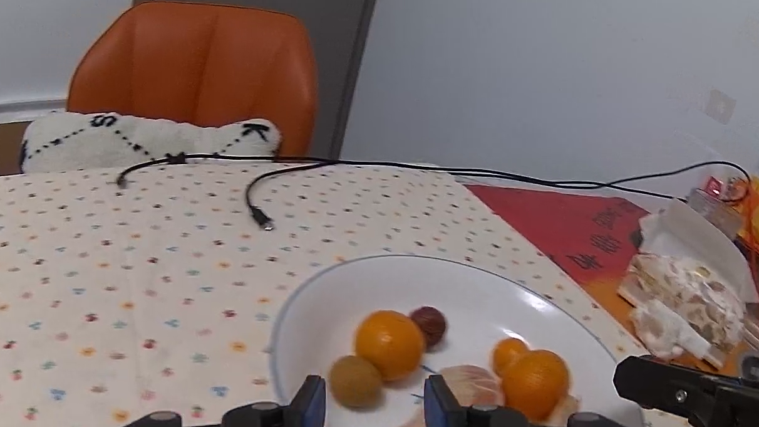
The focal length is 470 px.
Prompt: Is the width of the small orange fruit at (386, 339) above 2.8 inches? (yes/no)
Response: no

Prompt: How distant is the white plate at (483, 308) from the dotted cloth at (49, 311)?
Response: approx. 11 inches

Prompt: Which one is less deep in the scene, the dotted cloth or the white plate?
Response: the dotted cloth

